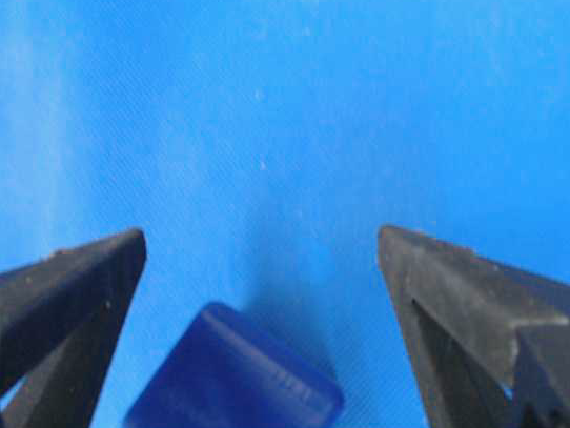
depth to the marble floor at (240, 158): Marble floor not found.
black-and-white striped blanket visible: NO.
the spot at (239, 297) observed depth: 202 millimetres.
can see the blue block: YES.
